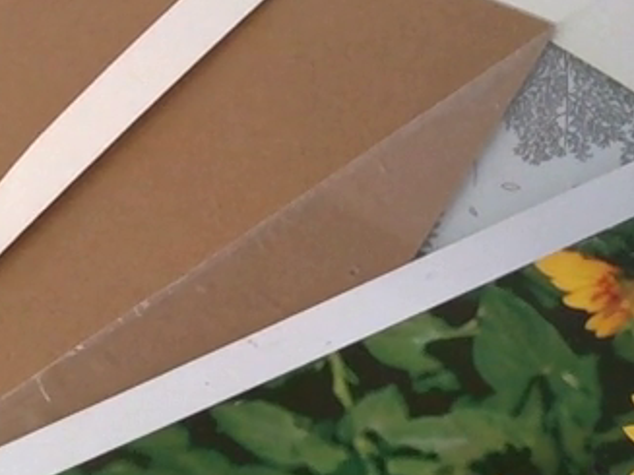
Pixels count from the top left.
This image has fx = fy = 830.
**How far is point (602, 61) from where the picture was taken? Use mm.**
Approx. 310 mm.

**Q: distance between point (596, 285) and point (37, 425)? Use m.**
Approx. 0.188 m.

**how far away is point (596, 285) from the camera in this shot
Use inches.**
Approx. 11.2 in.

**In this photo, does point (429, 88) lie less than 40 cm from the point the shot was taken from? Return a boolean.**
True

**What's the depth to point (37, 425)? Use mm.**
Approx. 275 mm.

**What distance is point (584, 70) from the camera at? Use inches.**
Approx. 12.2 in.

